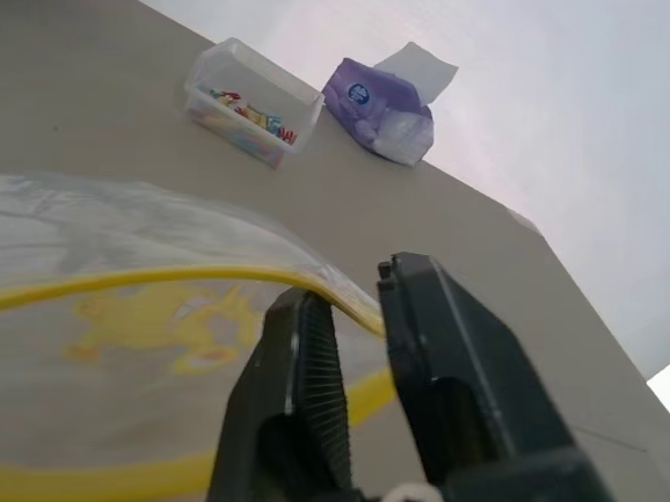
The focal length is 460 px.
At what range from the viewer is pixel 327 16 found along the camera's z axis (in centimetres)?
69.5

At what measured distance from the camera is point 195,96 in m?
0.347

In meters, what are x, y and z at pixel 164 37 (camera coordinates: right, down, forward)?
(-0.172, -0.215, 0.448)

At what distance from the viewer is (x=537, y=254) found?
60.7 centimetres

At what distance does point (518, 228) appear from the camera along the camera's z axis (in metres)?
0.647

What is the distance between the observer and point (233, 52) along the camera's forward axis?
0.414 metres

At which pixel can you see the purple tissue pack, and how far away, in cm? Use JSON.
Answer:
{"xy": [384, 114], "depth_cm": 52.9}

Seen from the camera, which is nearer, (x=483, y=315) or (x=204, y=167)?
(x=483, y=315)

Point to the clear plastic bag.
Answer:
(124, 314)

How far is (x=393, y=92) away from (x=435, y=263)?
0.489 m

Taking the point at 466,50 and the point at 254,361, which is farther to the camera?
the point at 466,50

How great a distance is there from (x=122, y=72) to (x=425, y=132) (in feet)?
1.120

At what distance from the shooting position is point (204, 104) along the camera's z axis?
1.146ft

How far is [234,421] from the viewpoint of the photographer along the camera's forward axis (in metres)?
0.069

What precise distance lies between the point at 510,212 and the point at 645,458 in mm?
388

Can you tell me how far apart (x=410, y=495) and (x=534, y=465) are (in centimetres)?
1.5

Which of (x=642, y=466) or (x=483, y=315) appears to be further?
(x=642, y=466)

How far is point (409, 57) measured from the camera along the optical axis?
565mm

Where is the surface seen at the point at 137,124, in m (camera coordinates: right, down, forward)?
(-0.136, -0.087, 0.309)
